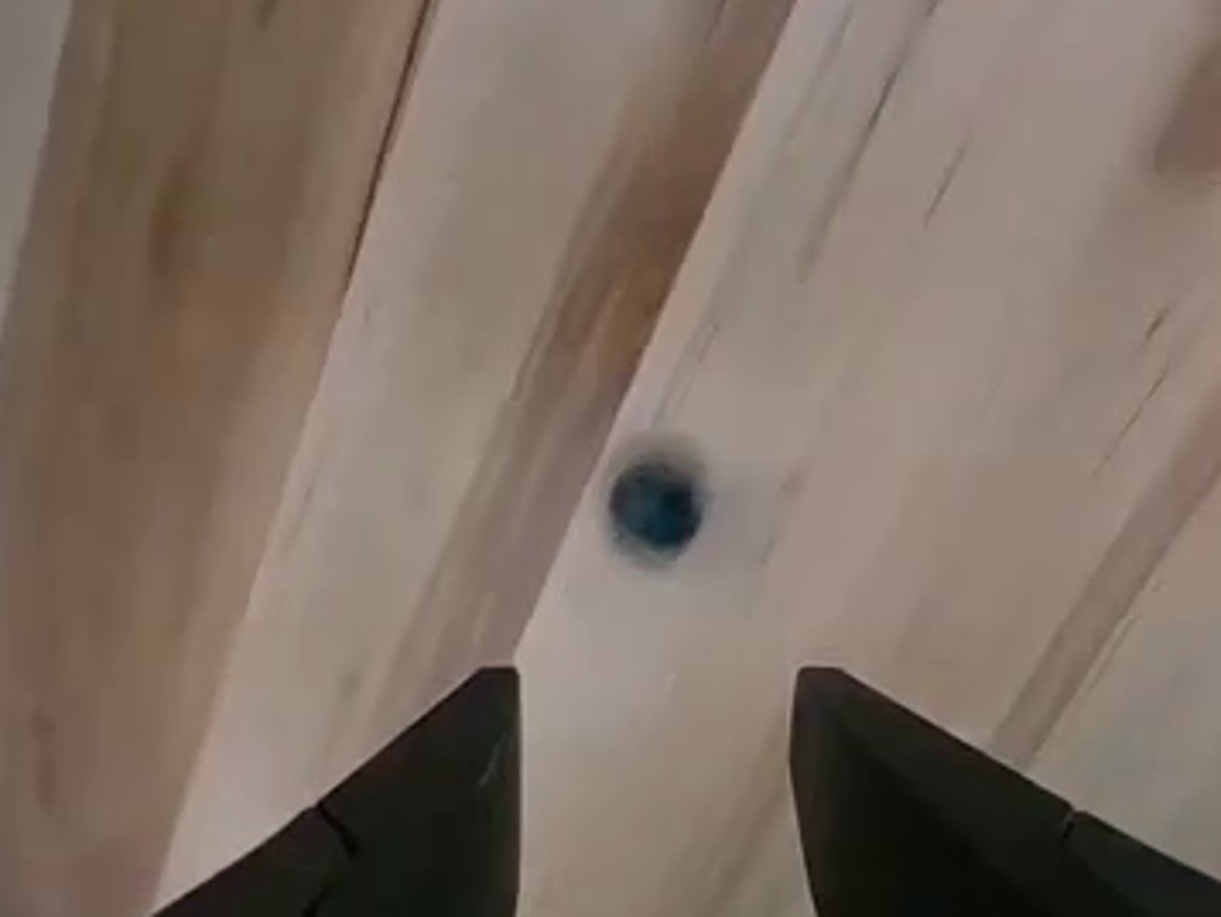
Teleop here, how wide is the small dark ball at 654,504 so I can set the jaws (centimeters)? ~1.5 cm
